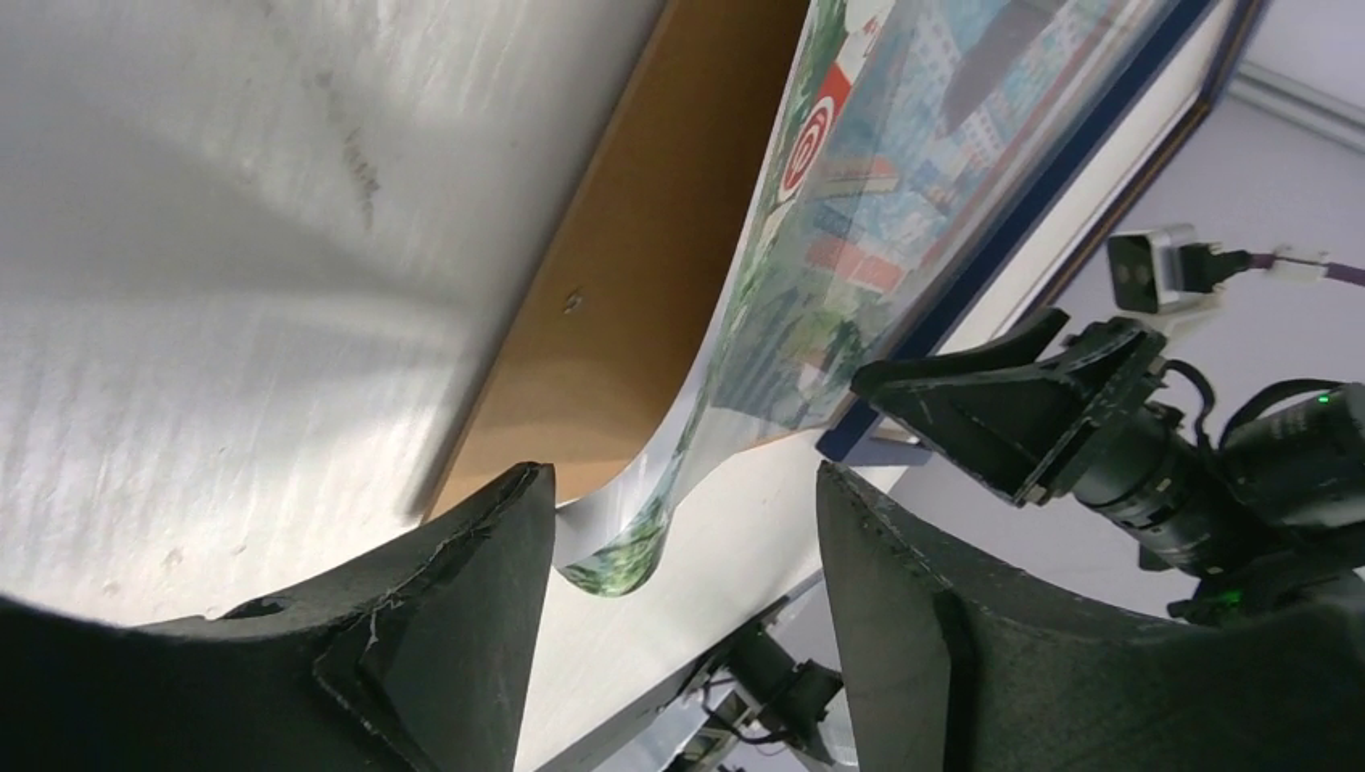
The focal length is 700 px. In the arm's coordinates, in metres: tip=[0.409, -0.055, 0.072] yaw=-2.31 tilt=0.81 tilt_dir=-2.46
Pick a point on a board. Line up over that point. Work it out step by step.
Board: pixel (644, 274)
Where the gripper would land: (542, 352)
Offset right in the image ≈ 0.033 m
Offset up in the image ≈ 0.003 m
Image right, in the arm's axes = (cos(yaw), sin(yaw)) = (cos(-2.31), sin(-2.31)) = (-0.674, -0.739)
Image up, in the arm's axes = (-sin(yaw), cos(yaw)) = (0.739, -0.674)
Move = offset right × image right + offset up × image up = 0.033 × (-0.674, -0.739) + 0.003 × (0.739, -0.674) = (-0.020, -0.026) m
Goal = tip + move = (0.409, -0.055) + (-0.020, -0.026) = (0.389, -0.081) m
Length of the move = √((-0.020)² + (-0.026)²) = 0.033 m
Lined up already (within 0.02 m)? 0.033 ≥ 0.02, so no
